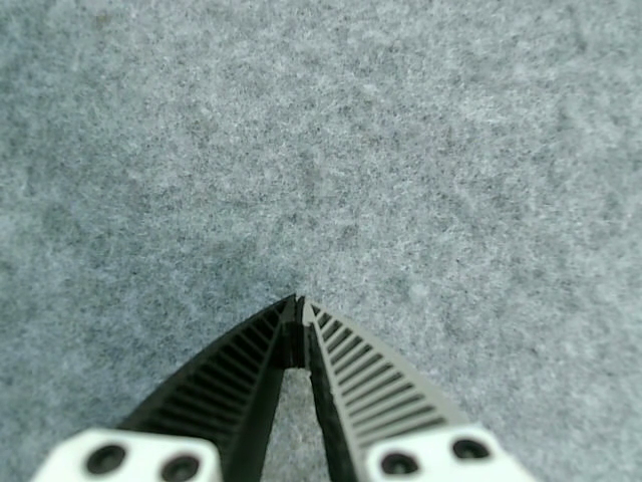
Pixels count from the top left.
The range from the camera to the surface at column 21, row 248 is 13.5 cm.
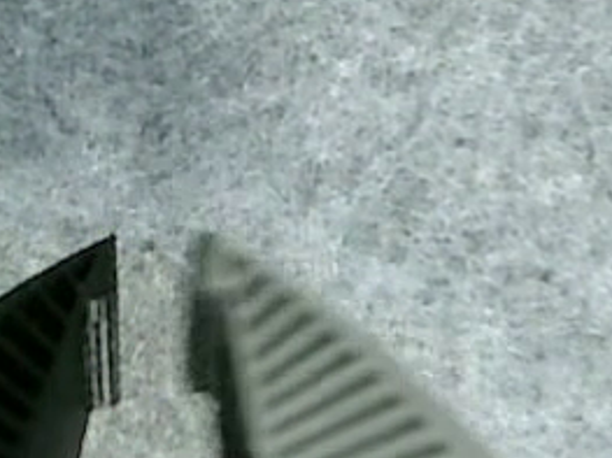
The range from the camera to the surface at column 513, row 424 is 15.3 cm.
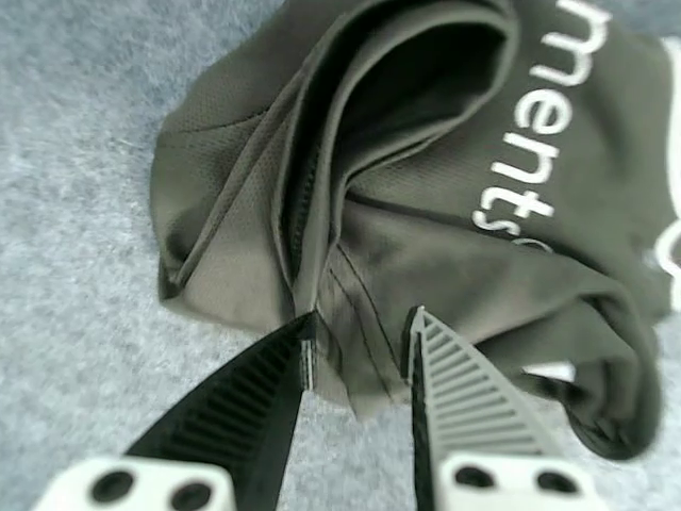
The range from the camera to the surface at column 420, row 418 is 8.9 cm.
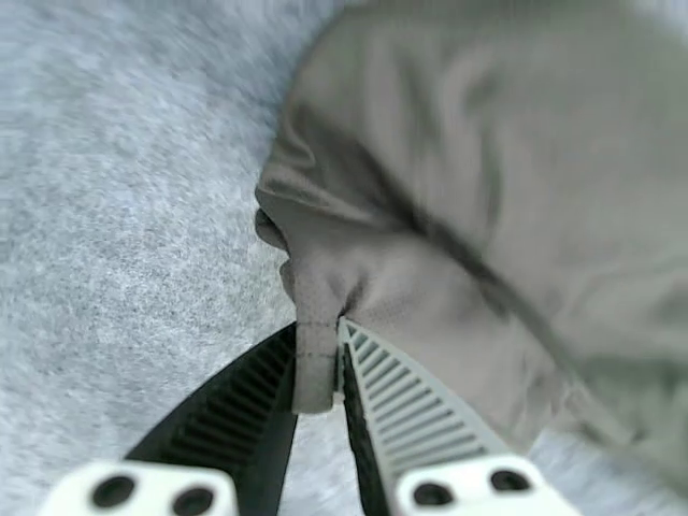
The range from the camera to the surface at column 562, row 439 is 22.5 cm.
